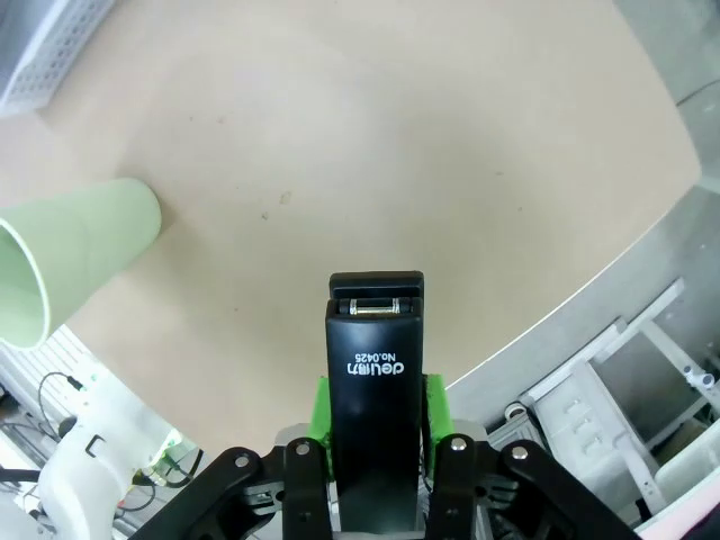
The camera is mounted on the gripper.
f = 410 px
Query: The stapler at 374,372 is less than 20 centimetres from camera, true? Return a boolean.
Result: True
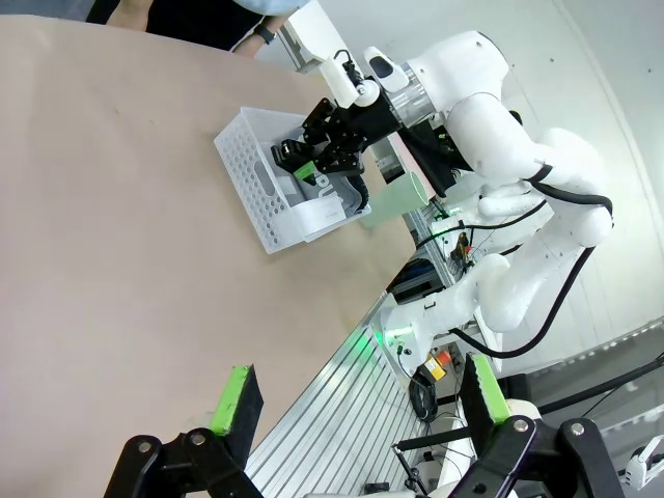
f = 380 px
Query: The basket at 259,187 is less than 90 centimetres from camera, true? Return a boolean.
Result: True
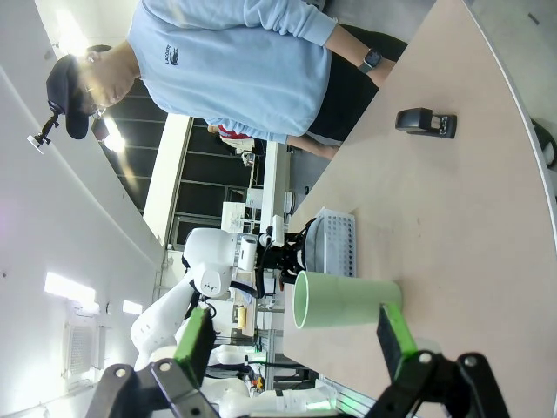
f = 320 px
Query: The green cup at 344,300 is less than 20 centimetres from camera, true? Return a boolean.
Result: False
